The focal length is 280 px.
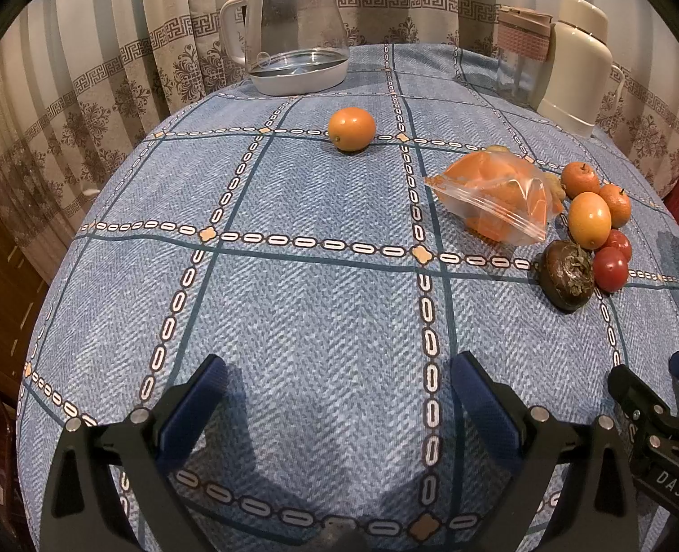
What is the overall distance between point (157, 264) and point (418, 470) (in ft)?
0.56

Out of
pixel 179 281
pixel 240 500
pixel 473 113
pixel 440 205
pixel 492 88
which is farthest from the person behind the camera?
pixel 492 88

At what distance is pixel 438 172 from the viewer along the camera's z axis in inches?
7.36

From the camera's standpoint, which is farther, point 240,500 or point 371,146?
point 371,146

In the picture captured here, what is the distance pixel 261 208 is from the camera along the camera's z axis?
16.6 cm

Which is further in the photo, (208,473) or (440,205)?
(440,205)

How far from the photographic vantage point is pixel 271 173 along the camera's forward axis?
186mm

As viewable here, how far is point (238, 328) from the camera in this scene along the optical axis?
0.12 m

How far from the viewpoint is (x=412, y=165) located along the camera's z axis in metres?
0.19

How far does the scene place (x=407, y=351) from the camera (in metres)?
0.11

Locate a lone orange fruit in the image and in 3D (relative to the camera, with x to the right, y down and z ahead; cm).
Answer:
(351,128), at (0.9, -11.2, 18.9)

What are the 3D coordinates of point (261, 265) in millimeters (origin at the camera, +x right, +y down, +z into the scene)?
(-41, -5, 141)

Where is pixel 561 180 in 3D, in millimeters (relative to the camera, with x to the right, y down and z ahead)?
(200, -86, 177)

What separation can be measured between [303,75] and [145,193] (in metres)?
0.26

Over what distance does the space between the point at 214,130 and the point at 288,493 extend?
0.961 ft

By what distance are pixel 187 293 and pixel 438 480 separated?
0.475 feet

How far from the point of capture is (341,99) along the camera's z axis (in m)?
0.27

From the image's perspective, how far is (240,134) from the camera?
22.2cm

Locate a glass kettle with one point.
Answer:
(292, 35)
